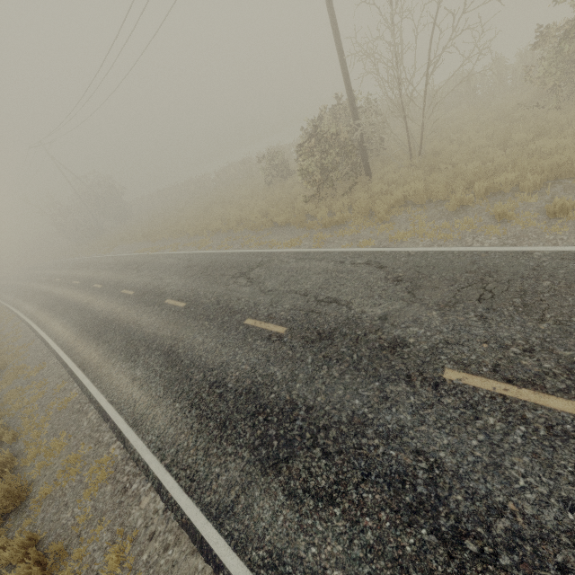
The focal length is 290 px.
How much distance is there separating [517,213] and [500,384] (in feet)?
17.9

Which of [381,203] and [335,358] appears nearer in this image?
[335,358]

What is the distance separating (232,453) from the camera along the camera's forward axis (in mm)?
4957

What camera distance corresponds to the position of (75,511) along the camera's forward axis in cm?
558

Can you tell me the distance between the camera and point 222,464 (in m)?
4.88

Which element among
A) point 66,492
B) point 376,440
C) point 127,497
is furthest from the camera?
point 66,492

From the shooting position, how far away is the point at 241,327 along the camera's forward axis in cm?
775

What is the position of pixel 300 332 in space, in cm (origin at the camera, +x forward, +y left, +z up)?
(660, -30, -104)

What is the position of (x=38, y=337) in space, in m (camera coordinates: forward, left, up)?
(15.02, 13.02, -2.60)

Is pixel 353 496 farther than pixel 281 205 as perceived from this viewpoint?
No

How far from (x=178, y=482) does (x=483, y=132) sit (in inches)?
609

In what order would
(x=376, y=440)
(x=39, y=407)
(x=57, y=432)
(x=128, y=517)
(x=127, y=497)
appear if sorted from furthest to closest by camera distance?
(x=39, y=407) > (x=57, y=432) > (x=127, y=497) > (x=128, y=517) > (x=376, y=440)

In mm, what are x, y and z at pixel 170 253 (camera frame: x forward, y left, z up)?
(17062, 6958, 2000)

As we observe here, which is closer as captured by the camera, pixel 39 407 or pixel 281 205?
pixel 39 407

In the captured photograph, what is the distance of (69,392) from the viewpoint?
9.27 m

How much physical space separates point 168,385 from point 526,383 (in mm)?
7079

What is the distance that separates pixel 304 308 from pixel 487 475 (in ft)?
15.4

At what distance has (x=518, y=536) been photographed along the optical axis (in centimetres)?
288

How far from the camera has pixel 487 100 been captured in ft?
52.7

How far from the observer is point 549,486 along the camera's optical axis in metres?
3.06

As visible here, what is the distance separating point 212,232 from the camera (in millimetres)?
17359

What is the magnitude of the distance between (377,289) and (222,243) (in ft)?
34.0

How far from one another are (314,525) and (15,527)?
21.4 ft
